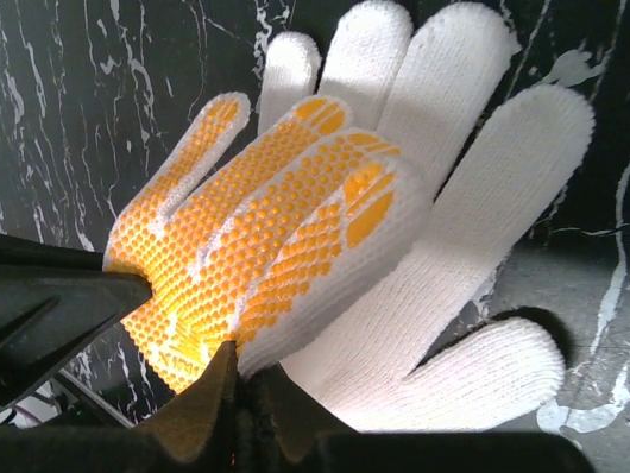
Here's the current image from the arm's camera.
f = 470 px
Can the hand, opened 2 inches, get around the yellow glove?
Options: Yes | No
Answer: No
